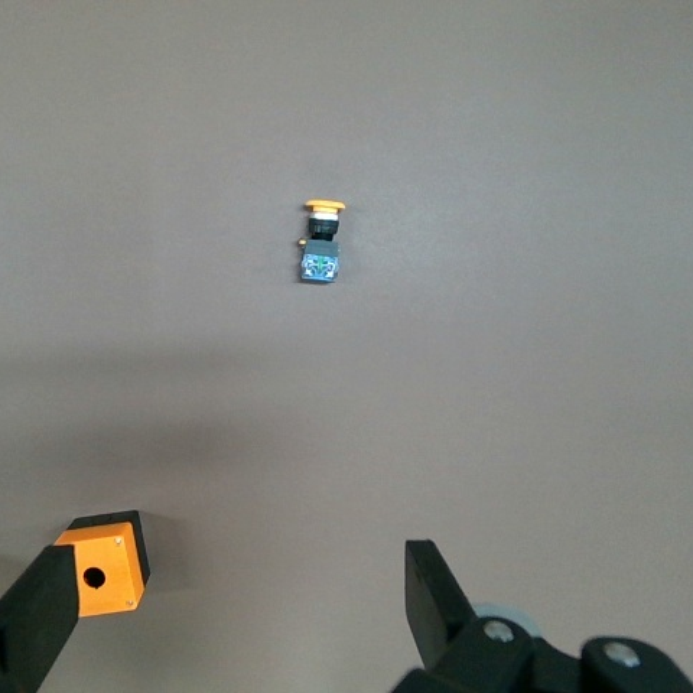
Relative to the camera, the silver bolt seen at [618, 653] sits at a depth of 3.7 inches.
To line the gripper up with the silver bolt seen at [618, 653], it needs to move 2.7 inches right.
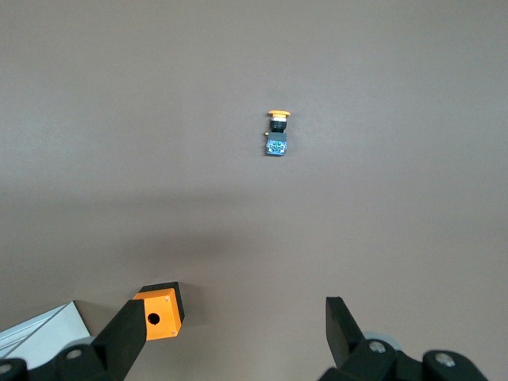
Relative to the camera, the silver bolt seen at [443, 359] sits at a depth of 3.7 inches.
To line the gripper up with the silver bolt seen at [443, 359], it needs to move 2.7 inches right.
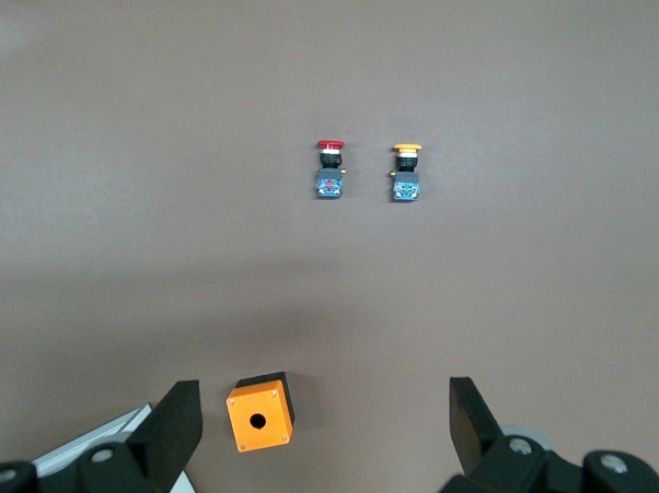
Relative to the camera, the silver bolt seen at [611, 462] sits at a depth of 3.7 inches.
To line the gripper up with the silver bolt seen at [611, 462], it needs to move 2.7 inches right.
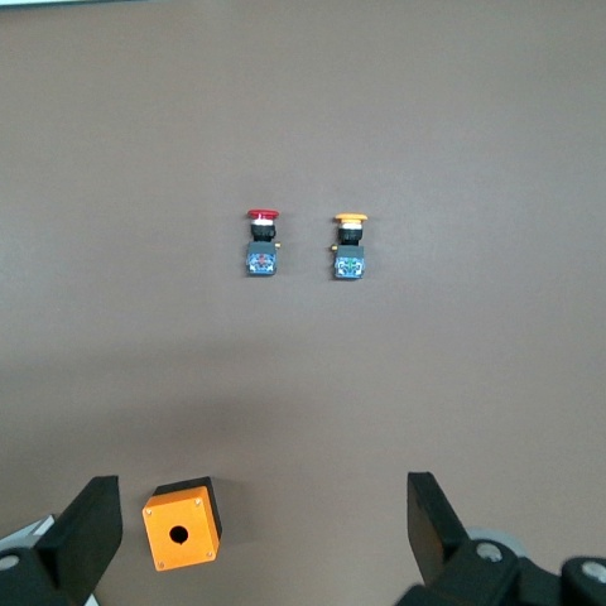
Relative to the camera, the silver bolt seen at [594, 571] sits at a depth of 3.7 inches.
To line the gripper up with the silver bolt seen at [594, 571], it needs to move 2.7 inches right.
